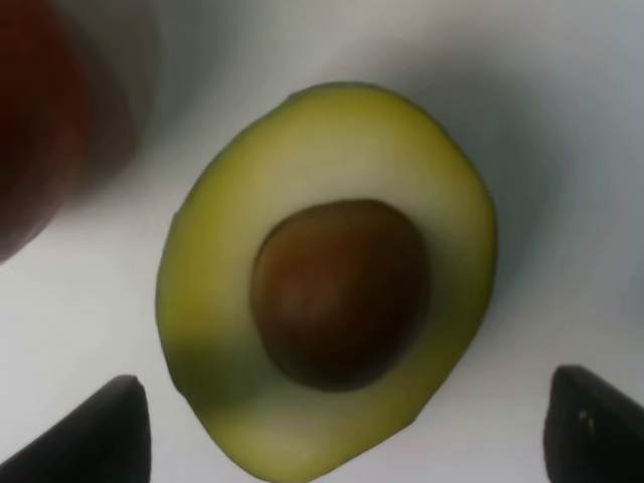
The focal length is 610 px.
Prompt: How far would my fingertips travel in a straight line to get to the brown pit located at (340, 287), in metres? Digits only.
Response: 0.028

